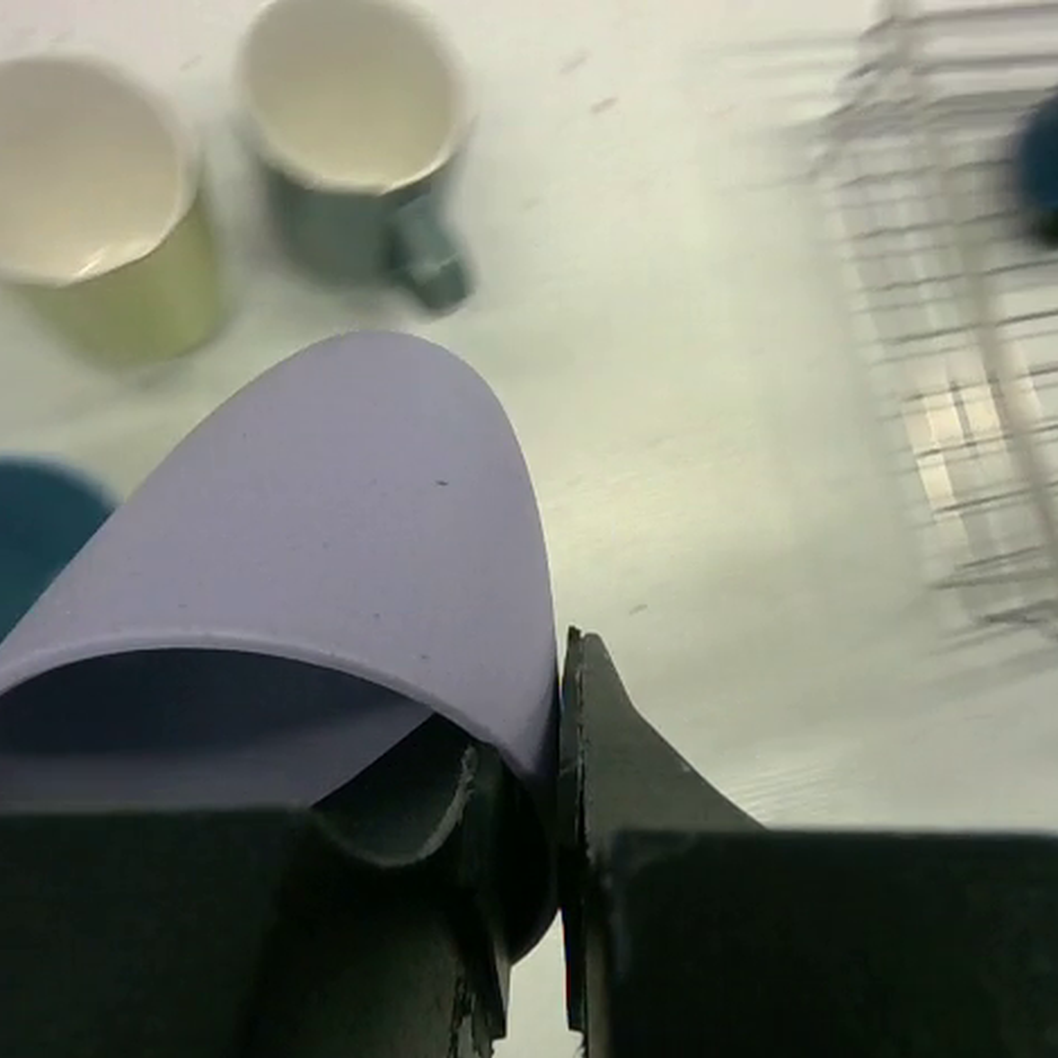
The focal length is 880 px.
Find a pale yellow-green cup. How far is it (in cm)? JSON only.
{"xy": [57, 170], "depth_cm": 29.3}
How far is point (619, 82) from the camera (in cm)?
48.2
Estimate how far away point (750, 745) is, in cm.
43.3
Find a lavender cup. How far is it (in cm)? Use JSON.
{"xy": [321, 580], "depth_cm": 10.0}
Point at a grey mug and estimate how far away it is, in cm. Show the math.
Position in the image: (357, 102)
Opposite edges: (258, 155), (456, 155)
Span in pixels = 456 - 258 = 198 px
True span: about 7.1 cm
Distance from the camera = focal length * true span / span in pixels = 880 * 7.1 / 198 = 31.6 cm
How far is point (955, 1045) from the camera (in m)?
0.032
